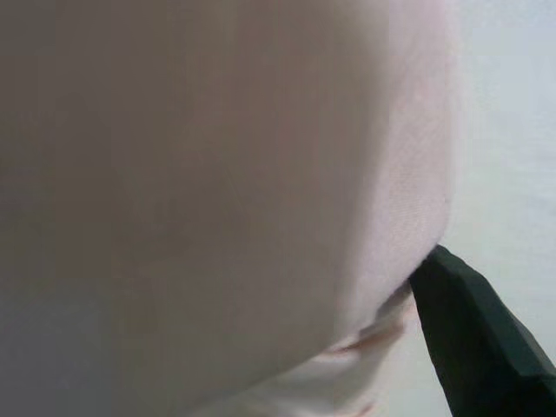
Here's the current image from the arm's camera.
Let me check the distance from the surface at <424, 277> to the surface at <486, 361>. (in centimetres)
About 2.5 centimetres.
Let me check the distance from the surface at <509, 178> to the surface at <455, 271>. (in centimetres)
About 12.8 centimetres.
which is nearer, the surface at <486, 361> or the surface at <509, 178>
The surface at <486, 361>.
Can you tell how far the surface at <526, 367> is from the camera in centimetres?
About 5.9 centimetres.
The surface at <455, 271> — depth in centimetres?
About 7.9 centimetres.
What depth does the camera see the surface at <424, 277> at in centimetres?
About 8.8 centimetres.
